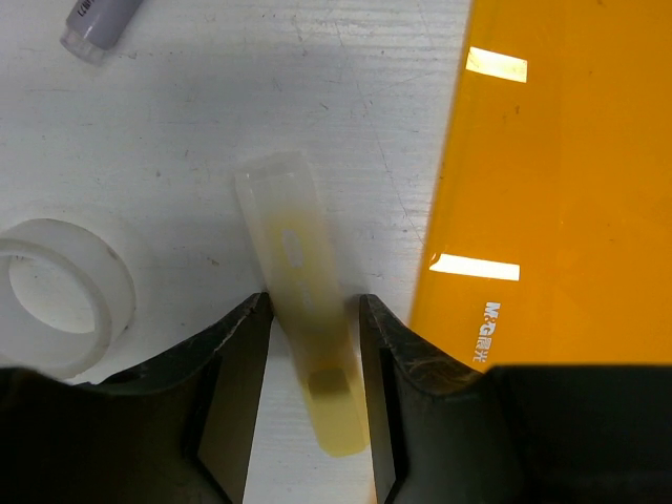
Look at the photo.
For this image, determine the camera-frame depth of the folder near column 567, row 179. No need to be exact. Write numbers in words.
five inches
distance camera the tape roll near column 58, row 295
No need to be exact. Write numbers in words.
six inches
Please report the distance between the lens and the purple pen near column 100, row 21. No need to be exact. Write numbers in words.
four inches
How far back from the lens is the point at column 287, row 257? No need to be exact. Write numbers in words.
five inches
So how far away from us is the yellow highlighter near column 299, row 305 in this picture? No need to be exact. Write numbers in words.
six inches
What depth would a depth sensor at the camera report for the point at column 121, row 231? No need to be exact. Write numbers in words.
five inches
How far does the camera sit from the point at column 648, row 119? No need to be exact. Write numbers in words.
five inches
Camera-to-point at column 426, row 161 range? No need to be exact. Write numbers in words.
five inches
